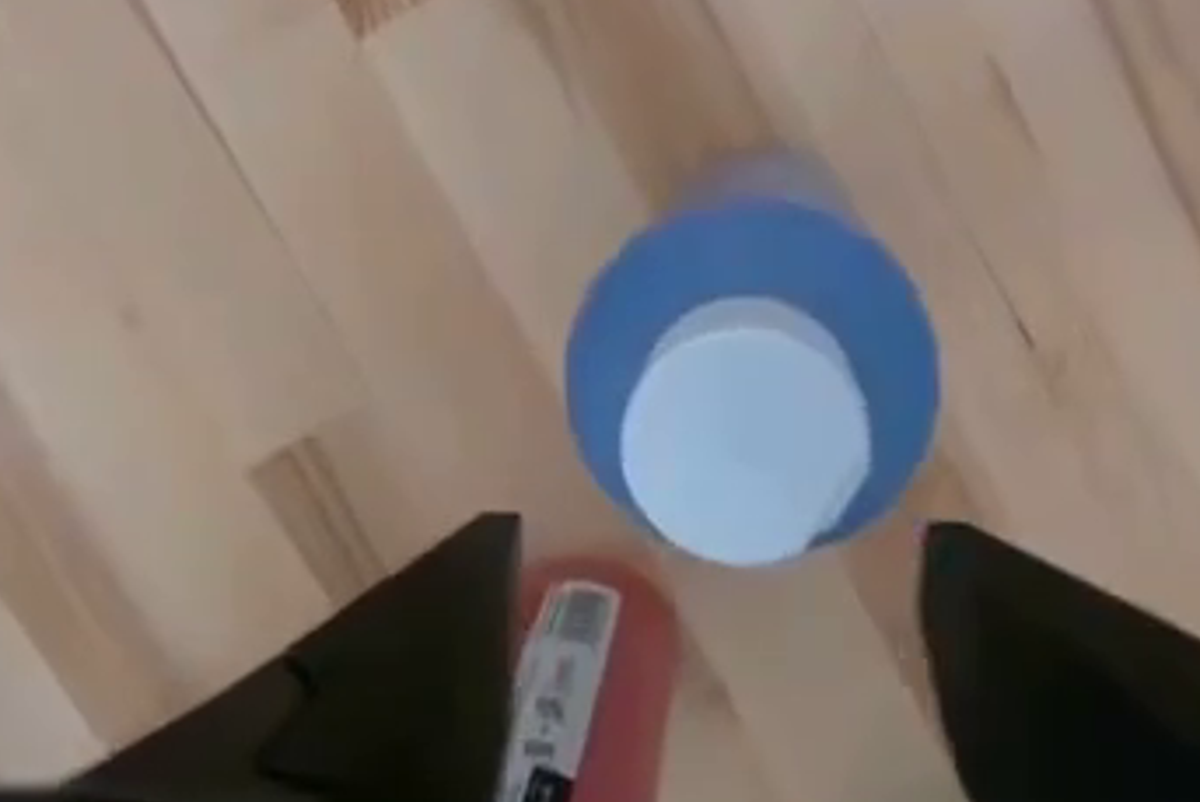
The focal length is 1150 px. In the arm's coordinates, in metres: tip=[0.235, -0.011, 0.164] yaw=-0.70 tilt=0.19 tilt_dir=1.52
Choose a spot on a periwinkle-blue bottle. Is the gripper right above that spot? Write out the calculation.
Periwinkle-blue bottle: at (750, 390)
Going straight down, the gripper lands at: (739, 497)
Error right in the image ~ 0.001 m
Error up in the image ~ 0.011 m
Image right, in the arm's axes = (cos(yaw), sin(yaw)) = (cos(-0.70), sin(-0.70)) = (0.765, -0.644)
Image up, in the arm's axes = (-sin(yaw), cos(yaw)) = (0.644, 0.765)
Move = error right * image right + error up * image up = 0.001 * (0.765, -0.644) + 0.011 * (0.644, 0.765) = (0.008, 0.008) m
Target = tip + move = (0.235, -0.011) + (0.008, 0.008) = (0.243, -0.003) m
Length of the move = sqrt(0.008**2 + 0.008**2) = 0.011 m
Lined up (within 0.02 m)? 0.011 < 0.02, so yes
